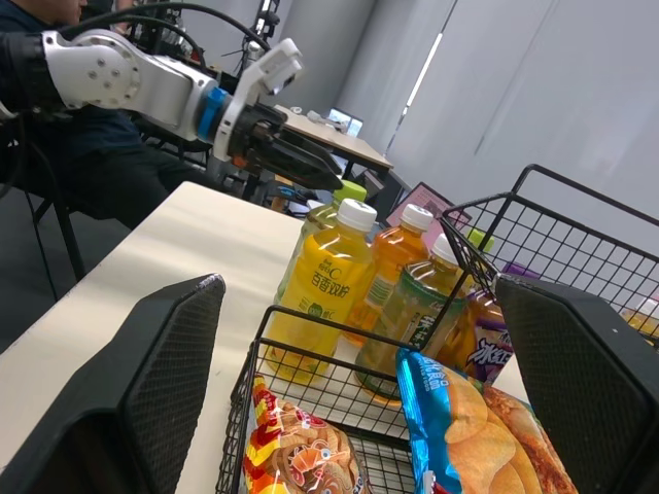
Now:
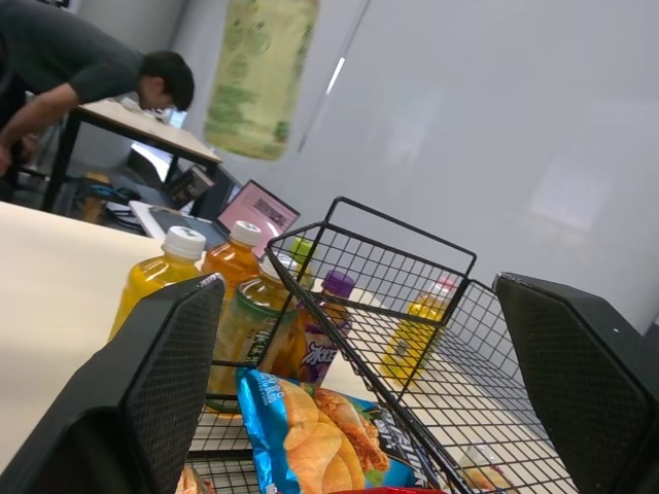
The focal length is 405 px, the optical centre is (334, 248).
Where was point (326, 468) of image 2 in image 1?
[495, 475]
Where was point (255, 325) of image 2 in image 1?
[421, 309]
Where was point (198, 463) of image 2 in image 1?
[353, 438]
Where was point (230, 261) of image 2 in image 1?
[398, 245]
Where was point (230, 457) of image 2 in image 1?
[383, 441]
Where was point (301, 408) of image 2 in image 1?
[467, 401]
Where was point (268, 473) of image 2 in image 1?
[425, 463]
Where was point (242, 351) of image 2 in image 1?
[405, 335]
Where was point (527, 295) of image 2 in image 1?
on the gripper
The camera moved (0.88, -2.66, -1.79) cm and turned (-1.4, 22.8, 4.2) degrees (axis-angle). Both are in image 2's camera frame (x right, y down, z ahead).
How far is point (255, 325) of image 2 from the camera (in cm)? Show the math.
In image 1: (421, 309)
Lens distortion: small
Corrected for the turn = (421, 309) rotated by (1.4, -22.8, -4.2) degrees = (262, 298)
Disparity in y = 298 − 325 = -27 px
Pixels from centre = 298 − 248 = 50 px
Depth = (focal length × move down − pixels from centre × move ahead) ÷ disparity = (405 × (-2.66) − 50 × (-1.79)) ÷ (-27) = (-1077.3 − (-89.5)) ÷ (-27) = -987.8 ÷ (-27) = 36.6 cm
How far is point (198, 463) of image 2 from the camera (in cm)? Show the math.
In image 1: (353, 438)
Lens distortion: small
Corrected for the turn = (353, 438) rotated by (1.4, -22.8, -4.2) degrees = (201, 440)
Disparity in y = 440 − 463 = -23 px
Pixels from centre = 440 − 248 = 192 px
Depth = (focal length × move down − pixels from centre × move ahead) ÷ disparity = (405 × (-2.66) − 192 × (-1.79)) ÷ (-23) = (-1077.3 − (-343.68)) ÷ (-23) = -733.62 ÷ (-23) = 31.9 cm
